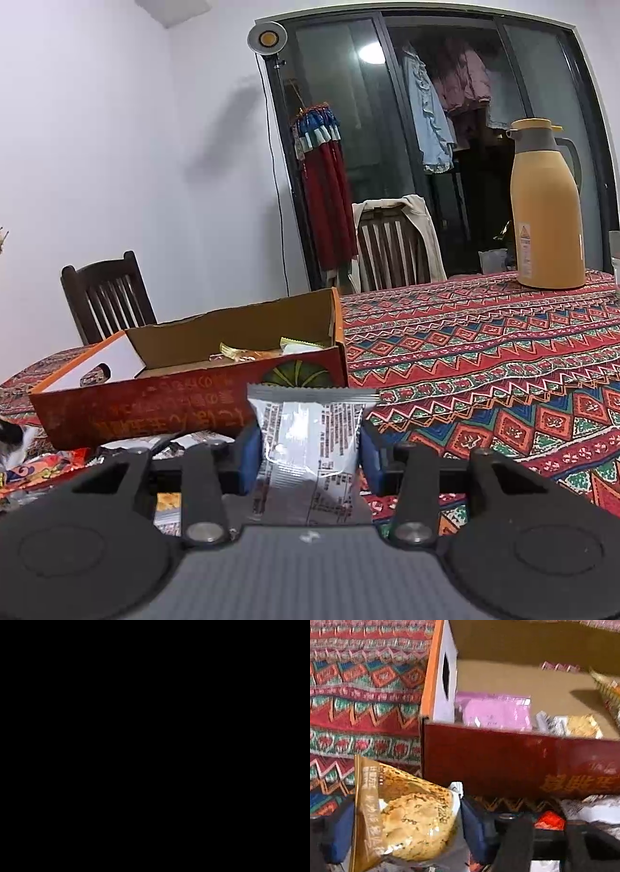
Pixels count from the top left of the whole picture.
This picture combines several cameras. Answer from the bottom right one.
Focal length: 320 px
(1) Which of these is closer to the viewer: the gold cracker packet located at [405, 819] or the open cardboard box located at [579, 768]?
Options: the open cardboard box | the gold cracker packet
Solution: the gold cracker packet
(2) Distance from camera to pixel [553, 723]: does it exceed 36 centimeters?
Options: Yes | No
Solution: No
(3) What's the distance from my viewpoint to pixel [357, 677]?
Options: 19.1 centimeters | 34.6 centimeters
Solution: 34.6 centimeters
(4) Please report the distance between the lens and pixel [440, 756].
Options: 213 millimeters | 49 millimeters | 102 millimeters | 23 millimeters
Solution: 213 millimeters
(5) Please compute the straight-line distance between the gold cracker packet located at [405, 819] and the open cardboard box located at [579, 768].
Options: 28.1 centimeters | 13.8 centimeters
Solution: 13.8 centimeters
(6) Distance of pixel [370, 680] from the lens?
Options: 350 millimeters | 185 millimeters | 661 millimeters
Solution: 350 millimeters
